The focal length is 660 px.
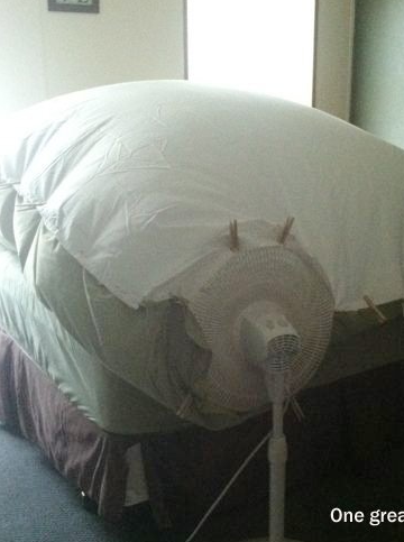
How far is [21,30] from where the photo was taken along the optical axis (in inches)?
134

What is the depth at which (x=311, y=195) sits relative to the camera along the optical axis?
152 cm

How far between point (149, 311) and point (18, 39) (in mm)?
2630

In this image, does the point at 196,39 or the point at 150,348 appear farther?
the point at 196,39

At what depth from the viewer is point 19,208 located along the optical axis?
1639 millimetres

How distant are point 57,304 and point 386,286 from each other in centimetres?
74

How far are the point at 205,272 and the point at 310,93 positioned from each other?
330cm

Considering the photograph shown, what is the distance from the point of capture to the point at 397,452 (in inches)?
79.0

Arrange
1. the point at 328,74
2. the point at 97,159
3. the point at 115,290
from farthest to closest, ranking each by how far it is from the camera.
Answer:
the point at 328,74 → the point at 97,159 → the point at 115,290

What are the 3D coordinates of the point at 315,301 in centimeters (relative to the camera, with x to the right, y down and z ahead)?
(22, 6, 129)

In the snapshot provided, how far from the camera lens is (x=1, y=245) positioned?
6.88 feet

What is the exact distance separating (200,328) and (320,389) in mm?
707

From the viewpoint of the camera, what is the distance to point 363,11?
4.12 metres

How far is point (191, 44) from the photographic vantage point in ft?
12.6

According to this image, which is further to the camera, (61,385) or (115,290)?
(61,385)

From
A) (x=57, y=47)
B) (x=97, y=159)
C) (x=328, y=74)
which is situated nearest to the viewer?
(x=97, y=159)

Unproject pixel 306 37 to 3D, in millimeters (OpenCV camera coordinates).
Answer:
(660, -1468, 4124)

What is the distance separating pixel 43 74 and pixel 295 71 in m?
1.60

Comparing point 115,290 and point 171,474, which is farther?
point 171,474

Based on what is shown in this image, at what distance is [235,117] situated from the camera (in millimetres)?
1681

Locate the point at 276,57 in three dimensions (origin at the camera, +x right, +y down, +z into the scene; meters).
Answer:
(0.46, -1.32, 4.07)

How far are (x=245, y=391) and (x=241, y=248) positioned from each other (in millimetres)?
289

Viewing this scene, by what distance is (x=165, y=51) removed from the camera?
3.75 metres
